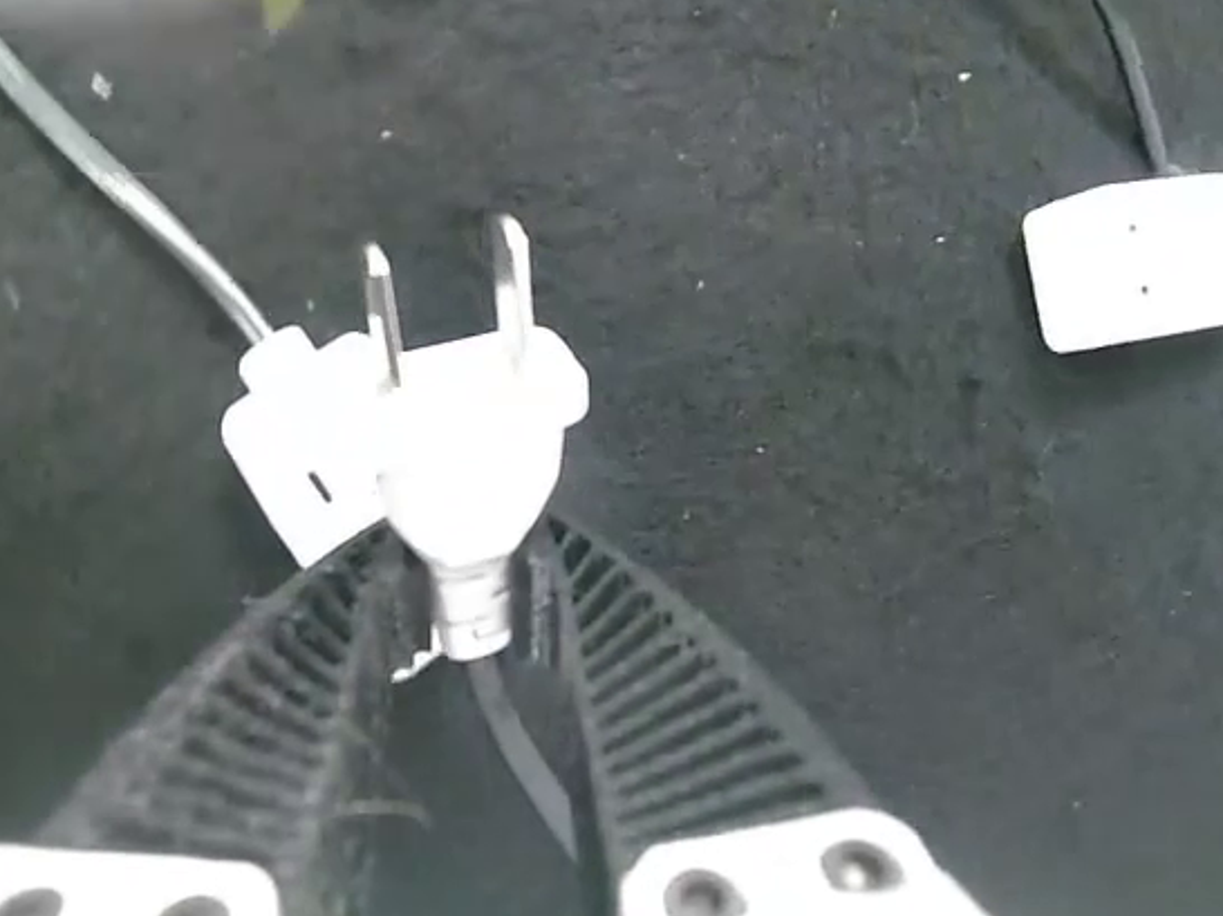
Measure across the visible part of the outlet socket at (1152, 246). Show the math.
True size ≈ 3.0 cm
Endpoints: (1141, 181), (1168, 335)
Size in the image = √((1168 − 1141)² + (335 − 181)²) = 156 px
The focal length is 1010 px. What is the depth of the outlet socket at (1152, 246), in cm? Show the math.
Depth = focal length × true size ÷ size in the image = 1010 × 3.0 ÷ 156 = 19.4 cm
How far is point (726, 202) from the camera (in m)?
0.20
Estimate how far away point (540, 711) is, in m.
0.18
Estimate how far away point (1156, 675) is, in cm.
20.3
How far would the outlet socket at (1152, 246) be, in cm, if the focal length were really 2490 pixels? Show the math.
Depth = focal length × true size ÷ size in the image = 2490 × 3.0 ÷ 156 = 47.9 cm
